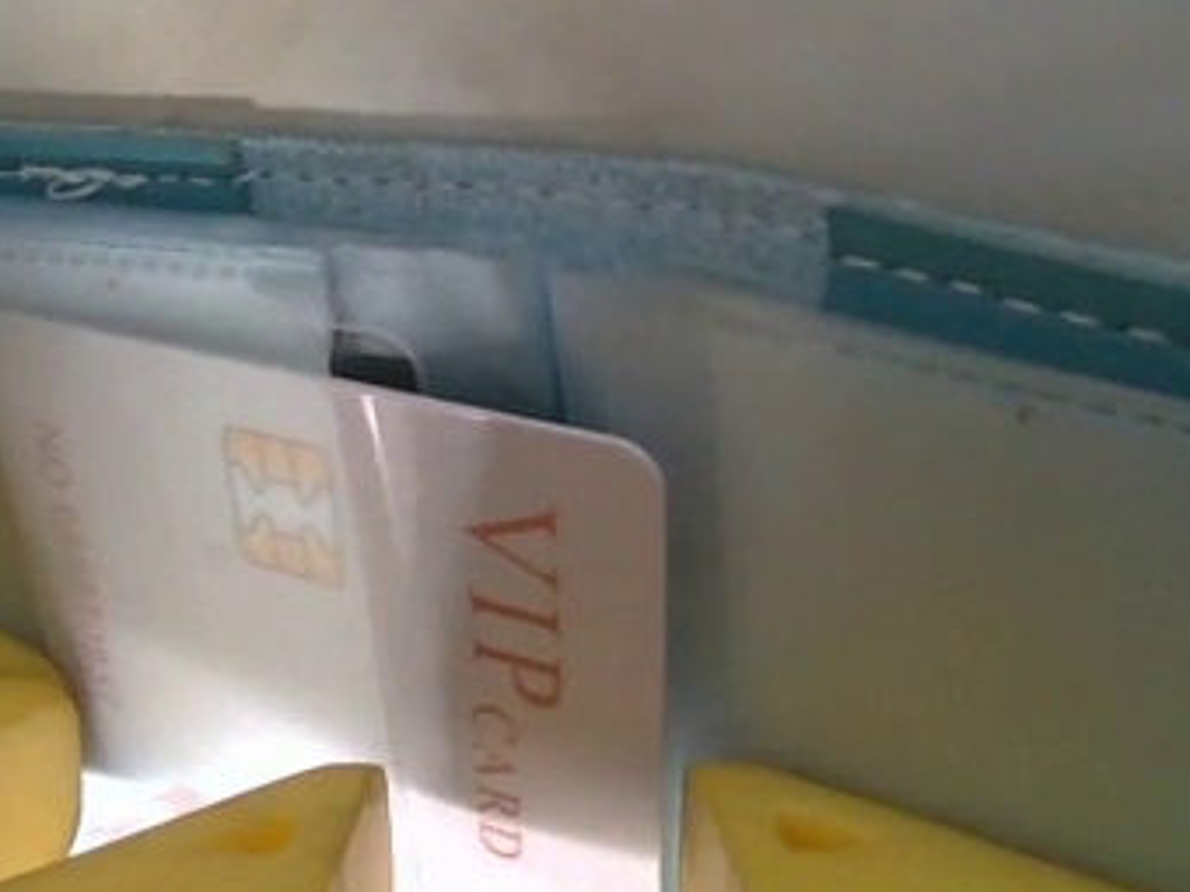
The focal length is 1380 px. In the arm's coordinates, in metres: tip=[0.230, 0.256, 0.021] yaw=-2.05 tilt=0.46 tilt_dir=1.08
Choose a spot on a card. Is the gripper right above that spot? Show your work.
Card: pixel (460, 505)
Going straight down, the gripper lands at: (546, 816)
Offset right in the image ≈ -0.005 m
Offset up in the image ≈ 0.023 m
Image right, in the arm's axes = (cos(yaw), sin(yaw)) = (cos(-2.05), sin(-2.05)) = (-0.461, -0.887)
Image up, in the arm's axes = (-sin(yaw), cos(yaw)) = (0.887, -0.461)
Move = offset right * image right + offset up * image up = -0.005 * (-0.461, -0.887) + 0.023 * (0.887, -0.461) = (0.023, -0.006) m
Target = tip + move = (0.230, 0.256) + (0.023, -0.006) = (0.253, 0.250) m
Length of the move = sqrt(0.023^2 + (-0.006)^2) = 0.024 m
Lined up (within 0.02 m)? 0.024 >= 0.02, so no
